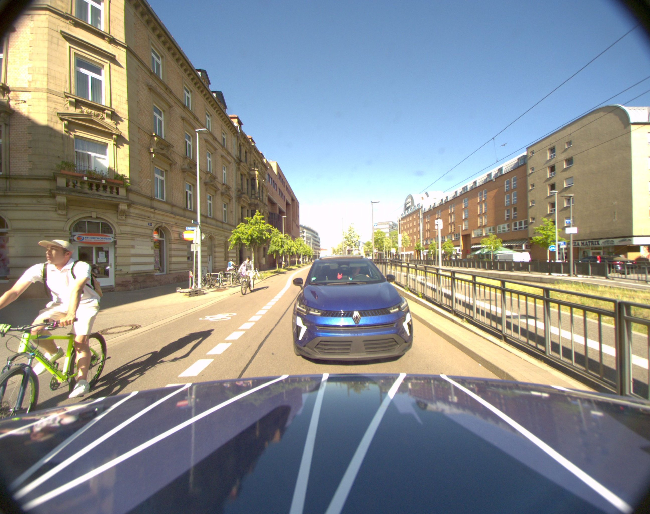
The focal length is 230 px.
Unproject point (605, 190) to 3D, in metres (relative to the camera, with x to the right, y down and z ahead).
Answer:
(33.75, -8.33, 27.60)

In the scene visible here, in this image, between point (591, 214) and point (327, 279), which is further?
point (591, 214)

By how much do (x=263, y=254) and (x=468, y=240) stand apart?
51.6 metres

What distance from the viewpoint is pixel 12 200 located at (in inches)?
382

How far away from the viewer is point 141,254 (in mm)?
12651

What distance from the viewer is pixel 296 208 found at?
2838 inches

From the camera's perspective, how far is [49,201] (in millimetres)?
9914

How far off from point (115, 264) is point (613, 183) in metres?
47.7

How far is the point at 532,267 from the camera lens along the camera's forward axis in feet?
50.9

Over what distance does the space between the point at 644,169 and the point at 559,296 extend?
1265 inches

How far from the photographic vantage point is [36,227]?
9.87 metres

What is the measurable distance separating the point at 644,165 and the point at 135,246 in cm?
4809

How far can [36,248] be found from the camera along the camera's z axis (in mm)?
9859

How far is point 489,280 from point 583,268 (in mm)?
4266

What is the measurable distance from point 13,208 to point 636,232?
1970 inches

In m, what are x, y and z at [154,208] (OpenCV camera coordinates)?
(-10.22, -3.02, 13.57)

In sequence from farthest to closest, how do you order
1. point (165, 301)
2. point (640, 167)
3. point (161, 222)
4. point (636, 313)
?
point (640, 167)
point (161, 222)
point (165, 301)
point (636, 313)

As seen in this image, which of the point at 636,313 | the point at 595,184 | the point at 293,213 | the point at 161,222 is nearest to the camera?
the point at 636,313

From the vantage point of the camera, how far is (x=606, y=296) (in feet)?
29.2

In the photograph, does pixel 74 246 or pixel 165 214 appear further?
pixel 165 214

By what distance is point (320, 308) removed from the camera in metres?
3.14

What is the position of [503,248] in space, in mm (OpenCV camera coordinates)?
(30660, -1950, 39471)
